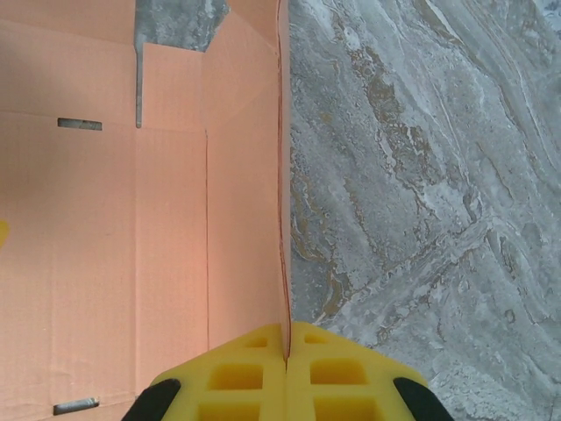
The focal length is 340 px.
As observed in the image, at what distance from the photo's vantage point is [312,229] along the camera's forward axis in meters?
0.230

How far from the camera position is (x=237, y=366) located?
7.2 cm

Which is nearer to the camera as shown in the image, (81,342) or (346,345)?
(346,345)

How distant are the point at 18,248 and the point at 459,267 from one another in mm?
297

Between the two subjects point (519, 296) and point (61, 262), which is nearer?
point (61, 262)

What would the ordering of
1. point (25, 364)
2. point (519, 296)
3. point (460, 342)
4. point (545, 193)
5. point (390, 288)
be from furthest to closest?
point (545, 193) > point (519, 296) > point (460, 342) > point (390, 288) > point (25, 364)

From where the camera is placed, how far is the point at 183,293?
0.639 ft

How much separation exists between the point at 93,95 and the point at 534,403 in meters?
0.419

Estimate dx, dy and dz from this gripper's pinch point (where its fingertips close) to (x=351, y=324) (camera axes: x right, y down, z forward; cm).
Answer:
(4.8, 4.4, 14.4)

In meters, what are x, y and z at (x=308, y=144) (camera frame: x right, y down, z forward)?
(0.018, -0.045, 0.231)

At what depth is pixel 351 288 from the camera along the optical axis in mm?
239

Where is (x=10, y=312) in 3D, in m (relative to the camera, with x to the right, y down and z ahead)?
(-0.131, 0.049, 0.164)

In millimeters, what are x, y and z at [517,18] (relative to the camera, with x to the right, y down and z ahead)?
(223, -181, 320)

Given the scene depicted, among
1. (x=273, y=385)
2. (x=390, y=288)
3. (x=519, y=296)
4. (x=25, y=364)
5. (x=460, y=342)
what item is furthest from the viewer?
(x=519, y=296)

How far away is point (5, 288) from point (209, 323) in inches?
4.01

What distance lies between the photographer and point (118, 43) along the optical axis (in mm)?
188

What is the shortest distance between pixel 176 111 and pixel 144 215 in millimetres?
63

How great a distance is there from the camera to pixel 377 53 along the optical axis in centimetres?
25.7

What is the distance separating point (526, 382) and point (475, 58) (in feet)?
0.951

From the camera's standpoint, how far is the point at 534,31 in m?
0.329

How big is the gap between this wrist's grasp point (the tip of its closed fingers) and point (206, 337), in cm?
12.1

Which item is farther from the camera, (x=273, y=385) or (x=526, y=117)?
(x=526, y=117)

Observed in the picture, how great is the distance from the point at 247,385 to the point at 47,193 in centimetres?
15.6

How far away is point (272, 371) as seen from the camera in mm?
67

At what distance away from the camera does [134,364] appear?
0.601 ft

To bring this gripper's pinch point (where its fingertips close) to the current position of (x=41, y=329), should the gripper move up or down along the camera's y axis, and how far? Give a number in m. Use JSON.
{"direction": "down", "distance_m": 0.023}

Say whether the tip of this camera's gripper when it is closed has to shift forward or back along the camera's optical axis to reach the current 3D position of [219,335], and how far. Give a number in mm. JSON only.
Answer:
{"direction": "forward", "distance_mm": 97}
